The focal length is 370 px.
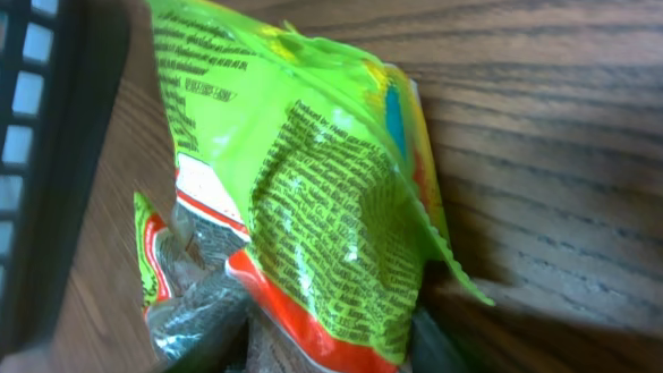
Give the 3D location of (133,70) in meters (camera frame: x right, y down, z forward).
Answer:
(-0.147, -0.086, 0.268)

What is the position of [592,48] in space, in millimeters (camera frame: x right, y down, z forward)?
(63, -33, 88)

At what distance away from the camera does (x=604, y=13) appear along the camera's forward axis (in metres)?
0.087

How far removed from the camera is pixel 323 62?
0.089m

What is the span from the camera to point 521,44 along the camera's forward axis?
0.322ft

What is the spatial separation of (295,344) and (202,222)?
58mm

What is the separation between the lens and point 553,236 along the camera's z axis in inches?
3.54

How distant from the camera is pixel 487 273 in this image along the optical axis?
99 millimetres

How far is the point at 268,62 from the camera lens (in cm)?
9.0

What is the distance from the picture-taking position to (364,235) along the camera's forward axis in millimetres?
74

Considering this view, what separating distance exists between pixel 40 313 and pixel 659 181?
421 millimetres

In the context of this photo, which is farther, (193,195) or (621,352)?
(193,195)

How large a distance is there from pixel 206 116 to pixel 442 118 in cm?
6.8

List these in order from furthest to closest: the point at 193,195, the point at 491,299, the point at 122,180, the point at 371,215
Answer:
the point at 122,180 > the point at 193,195 > the point at 491,299 > the point at 371,215

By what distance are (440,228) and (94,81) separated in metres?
0.287

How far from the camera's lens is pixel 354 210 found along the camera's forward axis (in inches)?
2.90

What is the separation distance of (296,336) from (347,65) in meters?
0.063

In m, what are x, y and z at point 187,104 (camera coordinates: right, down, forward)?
(-0.041, -0.023, 0.103)

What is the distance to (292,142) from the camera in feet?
0.272

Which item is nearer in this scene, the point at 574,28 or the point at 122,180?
the point at 574,28

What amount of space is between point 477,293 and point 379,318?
38 millimetres

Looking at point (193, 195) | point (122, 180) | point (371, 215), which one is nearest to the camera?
point (371, 215)

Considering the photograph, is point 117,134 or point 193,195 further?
point 117,134
